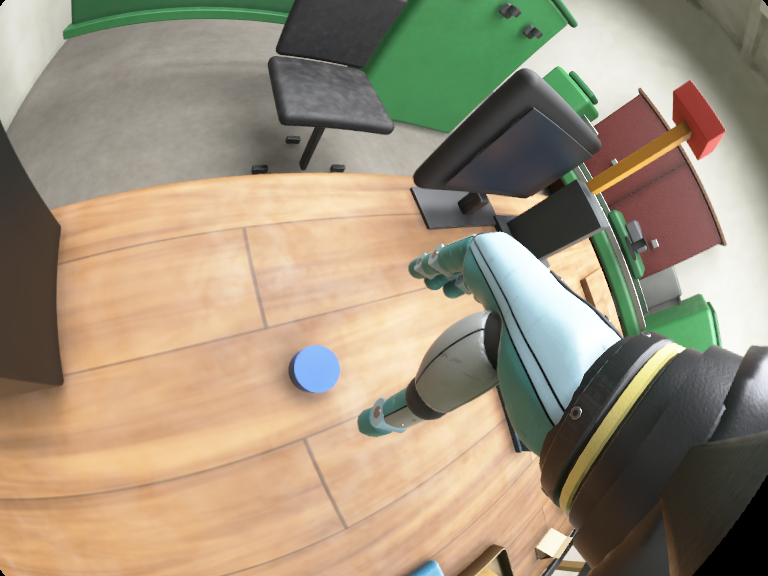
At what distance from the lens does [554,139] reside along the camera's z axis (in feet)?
1.006

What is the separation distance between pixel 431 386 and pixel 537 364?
0.048 m

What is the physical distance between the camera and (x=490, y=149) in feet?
0.984

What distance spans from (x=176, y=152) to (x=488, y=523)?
5.783 feet

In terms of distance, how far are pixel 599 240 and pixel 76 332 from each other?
11.537 feet

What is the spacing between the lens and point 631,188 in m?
2.466

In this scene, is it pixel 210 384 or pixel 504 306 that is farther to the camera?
pixel 210 384

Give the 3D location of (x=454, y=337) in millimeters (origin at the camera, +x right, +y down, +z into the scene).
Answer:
(25, 18, 100)

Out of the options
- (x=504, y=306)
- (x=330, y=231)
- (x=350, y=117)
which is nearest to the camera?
(x=504, y=306)

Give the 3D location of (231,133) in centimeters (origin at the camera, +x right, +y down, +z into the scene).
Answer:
(-83.5, -84.6, 126.0)

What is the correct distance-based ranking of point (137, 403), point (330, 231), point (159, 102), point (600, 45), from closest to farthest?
point (137, 403) → point (330, 231) → point (159, 102) → point (600, 45)

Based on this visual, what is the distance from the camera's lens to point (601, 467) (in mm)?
39

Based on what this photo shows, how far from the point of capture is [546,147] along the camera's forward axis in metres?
0.325

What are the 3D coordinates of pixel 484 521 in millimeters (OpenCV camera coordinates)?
(153, 355, 316)

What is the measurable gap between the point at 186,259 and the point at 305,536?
319mm

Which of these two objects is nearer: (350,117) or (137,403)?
(137,403)

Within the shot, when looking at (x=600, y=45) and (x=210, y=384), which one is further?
(x=600, y=45)

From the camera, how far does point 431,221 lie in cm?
44.8

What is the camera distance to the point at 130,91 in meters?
0.966

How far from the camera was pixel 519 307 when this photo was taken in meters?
0.084

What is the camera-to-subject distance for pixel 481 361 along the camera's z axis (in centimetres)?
9.2

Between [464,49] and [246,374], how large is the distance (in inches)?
82.69

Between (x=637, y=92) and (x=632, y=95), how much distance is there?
0.099 metres
